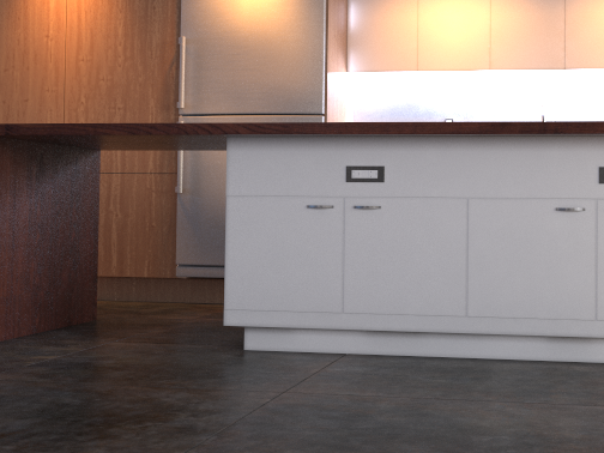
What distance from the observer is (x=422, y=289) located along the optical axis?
4355 mm

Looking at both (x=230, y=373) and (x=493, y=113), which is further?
(x=493, y=113)

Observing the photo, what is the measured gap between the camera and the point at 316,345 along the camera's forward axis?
14.9 ft

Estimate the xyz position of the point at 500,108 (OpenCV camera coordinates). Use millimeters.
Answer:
(1348, -801, 7110)

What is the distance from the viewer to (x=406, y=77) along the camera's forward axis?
7270 mm

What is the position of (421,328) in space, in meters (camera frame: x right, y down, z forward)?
(0.49, 0.42, 4.36)

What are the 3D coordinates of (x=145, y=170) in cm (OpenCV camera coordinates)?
(-100, -36, 692)

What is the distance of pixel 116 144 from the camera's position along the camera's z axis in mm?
5236

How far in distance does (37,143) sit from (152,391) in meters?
2.00

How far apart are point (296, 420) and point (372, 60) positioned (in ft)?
14.3

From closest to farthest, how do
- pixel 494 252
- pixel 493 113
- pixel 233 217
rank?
pixel 494 252
pixel 233 217
pixel 493 113

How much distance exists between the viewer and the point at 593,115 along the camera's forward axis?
695cm

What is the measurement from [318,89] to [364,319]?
2502mm

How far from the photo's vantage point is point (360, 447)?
2.73m

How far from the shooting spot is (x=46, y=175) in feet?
17.2

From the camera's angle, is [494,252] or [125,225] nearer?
[494,252]

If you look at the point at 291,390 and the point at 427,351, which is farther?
the point at 427,351

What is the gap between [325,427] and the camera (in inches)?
117

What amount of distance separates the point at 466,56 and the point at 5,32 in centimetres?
307

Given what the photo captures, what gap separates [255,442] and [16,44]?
16.5 feet

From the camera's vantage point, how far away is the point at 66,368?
408 cm

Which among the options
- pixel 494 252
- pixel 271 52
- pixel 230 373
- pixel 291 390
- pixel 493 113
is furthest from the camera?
pixel 493 113

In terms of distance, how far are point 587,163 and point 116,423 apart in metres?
2.16
